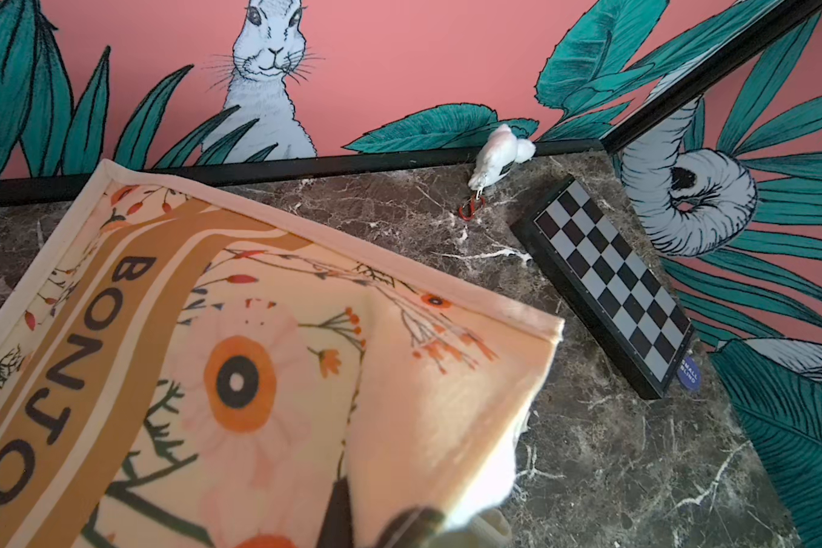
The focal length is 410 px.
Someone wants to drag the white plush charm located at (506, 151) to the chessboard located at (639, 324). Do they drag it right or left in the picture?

Right

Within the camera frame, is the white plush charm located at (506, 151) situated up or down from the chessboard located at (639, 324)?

Up

